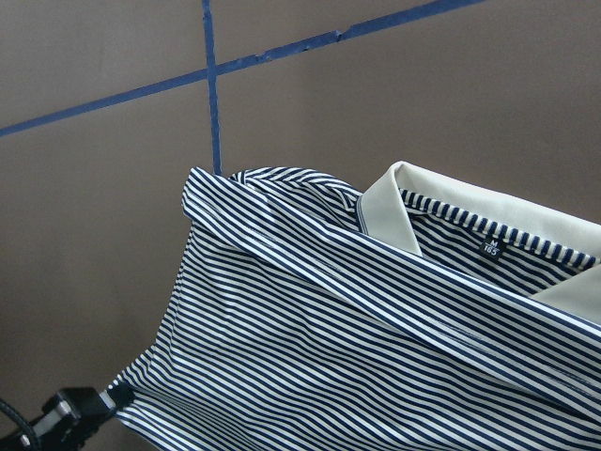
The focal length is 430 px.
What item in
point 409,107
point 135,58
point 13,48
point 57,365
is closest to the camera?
point 409,107

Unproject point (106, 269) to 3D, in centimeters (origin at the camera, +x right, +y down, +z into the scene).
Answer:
(-20.8, 4.8, 46.4)

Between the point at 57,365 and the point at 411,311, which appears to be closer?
the point at 411,311

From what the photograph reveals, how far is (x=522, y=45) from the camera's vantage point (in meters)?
0.299

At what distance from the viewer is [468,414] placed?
25.1 centimetres

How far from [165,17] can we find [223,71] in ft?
0.317

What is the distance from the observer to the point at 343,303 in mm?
278

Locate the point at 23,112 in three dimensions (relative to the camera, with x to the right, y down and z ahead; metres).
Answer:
(-0.338, -0.136, 0.524)

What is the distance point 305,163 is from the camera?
0.365 meters

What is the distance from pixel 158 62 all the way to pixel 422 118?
27.2cm

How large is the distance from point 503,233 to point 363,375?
13.4 centimetres

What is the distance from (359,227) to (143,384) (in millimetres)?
213

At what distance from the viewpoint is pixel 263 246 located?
0.295 meters

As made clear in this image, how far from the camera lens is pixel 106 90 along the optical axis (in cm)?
46.5

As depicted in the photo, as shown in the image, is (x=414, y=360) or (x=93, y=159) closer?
(x=414, y=360)

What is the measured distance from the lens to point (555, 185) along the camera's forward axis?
0.289m

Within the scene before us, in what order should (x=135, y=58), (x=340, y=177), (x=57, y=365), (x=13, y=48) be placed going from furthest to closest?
(x=13, y=48)
(x=57, y=365)
(x=135, y=58)
(x=340, y=177)

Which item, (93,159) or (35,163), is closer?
(93,159)

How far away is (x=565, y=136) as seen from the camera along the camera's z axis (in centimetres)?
28.7

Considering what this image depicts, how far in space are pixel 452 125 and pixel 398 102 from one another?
44mm

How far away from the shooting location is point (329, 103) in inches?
14.03

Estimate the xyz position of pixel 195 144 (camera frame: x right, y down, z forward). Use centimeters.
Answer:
(-10.1, -7.6, 41.5)

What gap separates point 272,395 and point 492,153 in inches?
8.96
